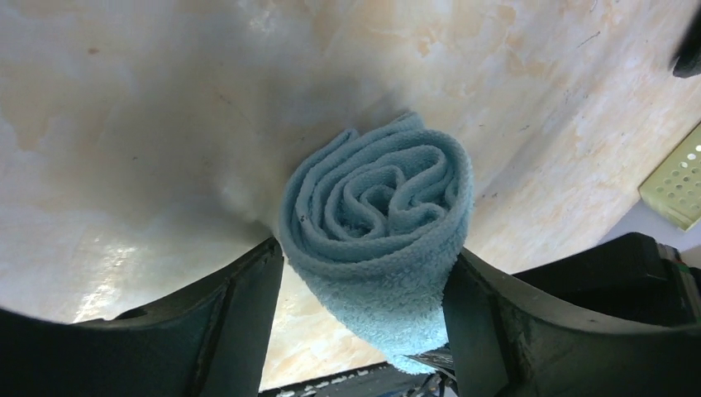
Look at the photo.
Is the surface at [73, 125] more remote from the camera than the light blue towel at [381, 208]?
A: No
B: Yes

A

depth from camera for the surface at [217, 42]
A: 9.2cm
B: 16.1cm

A

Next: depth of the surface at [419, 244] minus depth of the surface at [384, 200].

-2.3cm

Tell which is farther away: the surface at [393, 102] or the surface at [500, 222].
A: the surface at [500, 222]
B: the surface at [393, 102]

A

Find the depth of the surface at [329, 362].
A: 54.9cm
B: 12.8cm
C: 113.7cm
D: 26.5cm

D

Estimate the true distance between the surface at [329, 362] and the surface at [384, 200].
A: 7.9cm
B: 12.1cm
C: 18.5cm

C

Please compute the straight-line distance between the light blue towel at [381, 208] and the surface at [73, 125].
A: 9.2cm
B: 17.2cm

A

